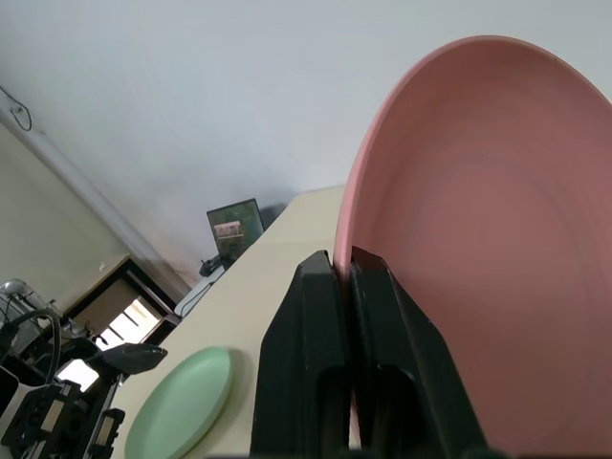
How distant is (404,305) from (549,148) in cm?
12.9

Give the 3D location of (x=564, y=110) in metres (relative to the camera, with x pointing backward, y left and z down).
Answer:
(-0.151, -0.106, -0.049)

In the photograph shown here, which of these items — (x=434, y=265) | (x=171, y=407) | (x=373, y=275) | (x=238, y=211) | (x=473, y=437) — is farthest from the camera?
(x=238, y=211)

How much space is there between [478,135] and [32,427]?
0.306 metres

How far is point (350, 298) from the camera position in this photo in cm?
7.9

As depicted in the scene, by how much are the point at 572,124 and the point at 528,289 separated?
0.071m

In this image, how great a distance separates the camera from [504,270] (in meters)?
0.141

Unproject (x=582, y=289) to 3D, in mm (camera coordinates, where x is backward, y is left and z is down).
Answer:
(-157, -117, 24)

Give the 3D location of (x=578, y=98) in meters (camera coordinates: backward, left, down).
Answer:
(-0.149, -0.110, -0.053)

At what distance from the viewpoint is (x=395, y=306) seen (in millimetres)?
71

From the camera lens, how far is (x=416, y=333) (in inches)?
2.65

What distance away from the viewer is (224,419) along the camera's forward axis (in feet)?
1.517

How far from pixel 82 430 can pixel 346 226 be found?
281 millimetres

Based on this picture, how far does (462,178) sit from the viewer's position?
0.465 feet

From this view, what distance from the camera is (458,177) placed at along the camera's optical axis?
141 millimetres

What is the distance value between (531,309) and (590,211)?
60 mm

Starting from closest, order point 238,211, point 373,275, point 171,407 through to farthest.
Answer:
point 373,275 → point 171,407 → point 238,211

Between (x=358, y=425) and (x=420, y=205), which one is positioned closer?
(x=358, y=425)

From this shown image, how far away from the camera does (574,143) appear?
15.7cm

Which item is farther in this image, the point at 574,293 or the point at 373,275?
the point at 574,293

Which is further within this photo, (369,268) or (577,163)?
(577,163)

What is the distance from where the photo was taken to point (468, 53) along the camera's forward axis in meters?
0.123

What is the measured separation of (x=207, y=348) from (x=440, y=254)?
0.530 m
